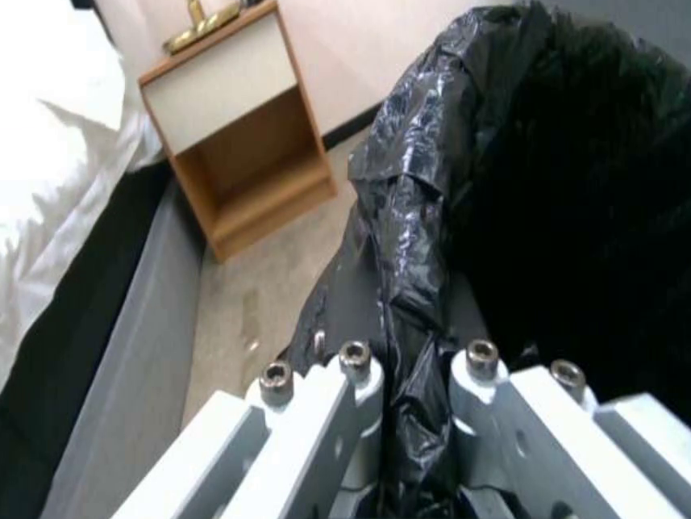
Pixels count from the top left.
[request] How far are pixel (165, 374) and pixel (223, 98) from each other (cm)?
[reply] about 55.2 cm
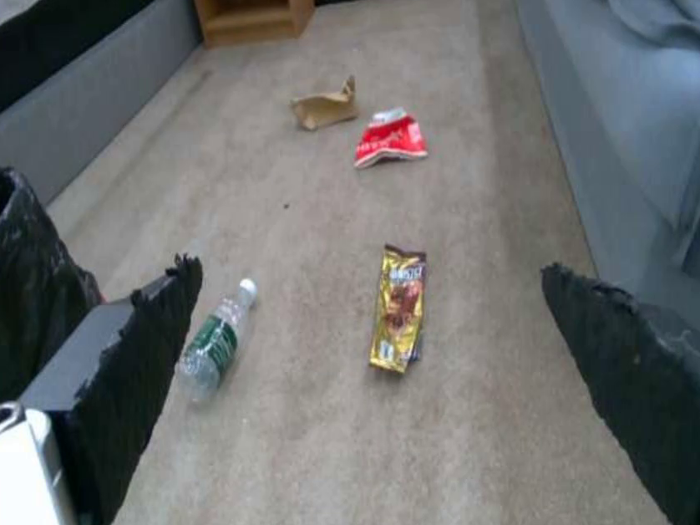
[request] How far are pixel (443, 490) and pixel (313, 190) from each other (cm)?
[reply] about 57.1 cm
